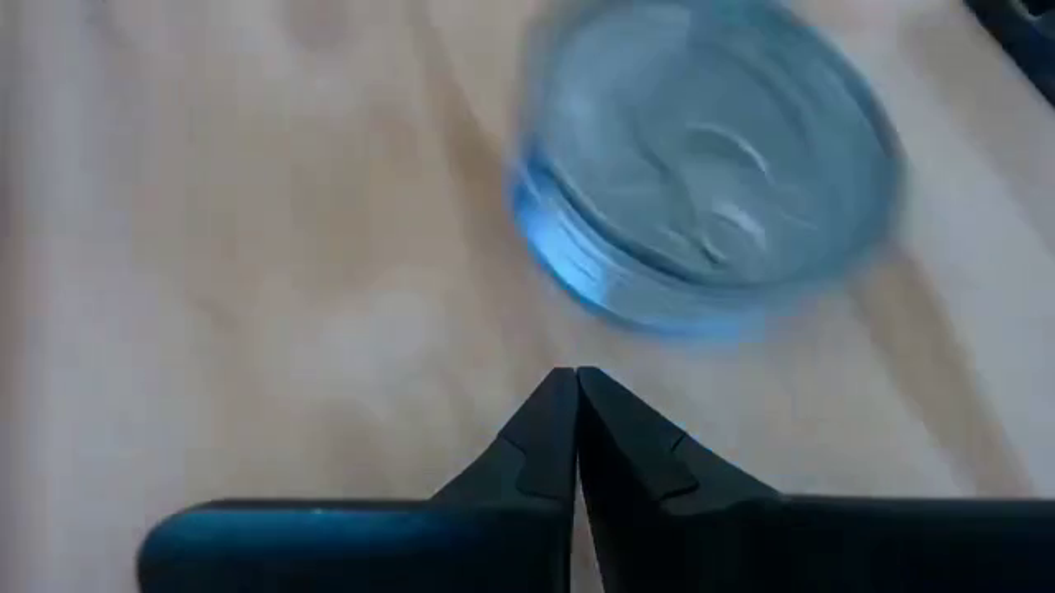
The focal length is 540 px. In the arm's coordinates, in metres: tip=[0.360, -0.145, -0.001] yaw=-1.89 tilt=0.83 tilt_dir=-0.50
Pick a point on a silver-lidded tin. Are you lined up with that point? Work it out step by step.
Silver-lidded tin: at (709, 170)
Spot straight below the gripper: (569, 406)
Offset right in the image ≈ 0.033 m
Offset up in the image ≈ 0.058 m
Image right, in the arm's axes = (cos(yaw), sin(yaw)) = (cos(-1.89), sin(-1.89)) = (-0.314, -0.949)
Image up, in the arm's axes = (-sin(yaw), cos(yaw)) = (0.949, -0.314)
Move = offset right * image right + offset up * image up = 0.033 * (-0.314, -0.949) + 0.058 * (0.949, -0.314) = (0.045, -0.050) m
Goal = tip + move = (0.360, -0.145) + (0.045, -0.050) = (0.405, -0.195) m
Distance to move = sqrt(0.045^2 + (-0.050)^2) = 0.067 m
Lined up (within 0.02 m)? 0.067 >= 0.02, so no
